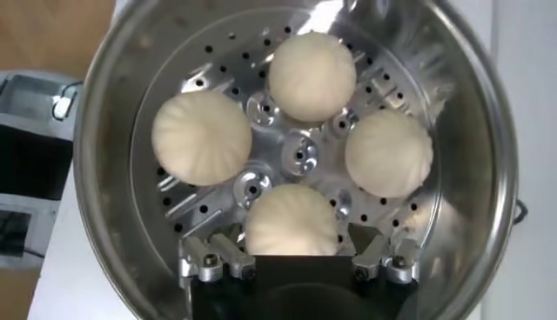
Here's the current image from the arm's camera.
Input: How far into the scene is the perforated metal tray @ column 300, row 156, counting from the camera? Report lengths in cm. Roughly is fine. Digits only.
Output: 26
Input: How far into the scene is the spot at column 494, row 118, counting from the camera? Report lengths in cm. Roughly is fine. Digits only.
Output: 21
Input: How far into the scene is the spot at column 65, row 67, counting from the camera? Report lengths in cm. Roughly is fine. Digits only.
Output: 103
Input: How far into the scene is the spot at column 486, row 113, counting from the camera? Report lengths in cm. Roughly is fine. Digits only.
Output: 21
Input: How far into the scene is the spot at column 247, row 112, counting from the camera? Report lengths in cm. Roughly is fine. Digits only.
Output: 25
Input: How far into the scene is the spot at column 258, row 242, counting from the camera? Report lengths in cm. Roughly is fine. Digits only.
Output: 23
